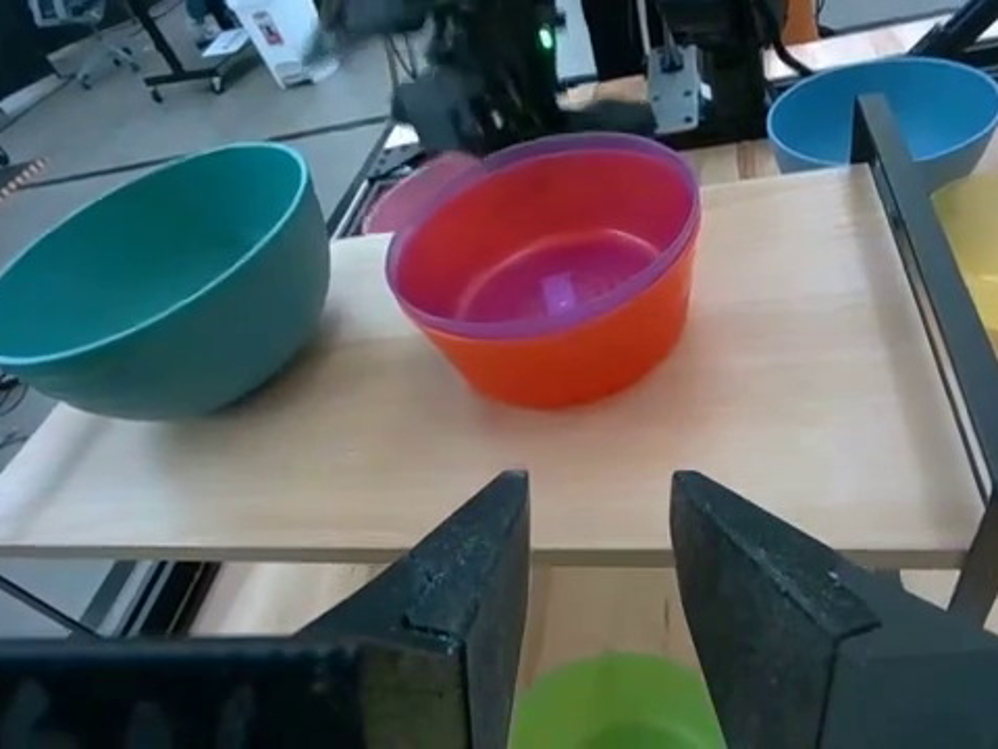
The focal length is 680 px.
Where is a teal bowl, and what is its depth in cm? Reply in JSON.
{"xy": [152, 288], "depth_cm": 34.4}
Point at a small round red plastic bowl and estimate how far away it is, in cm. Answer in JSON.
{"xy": [541, 267], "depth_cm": 29.9}
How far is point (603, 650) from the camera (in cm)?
33.3
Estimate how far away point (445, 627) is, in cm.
6.0
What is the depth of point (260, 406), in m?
0.297
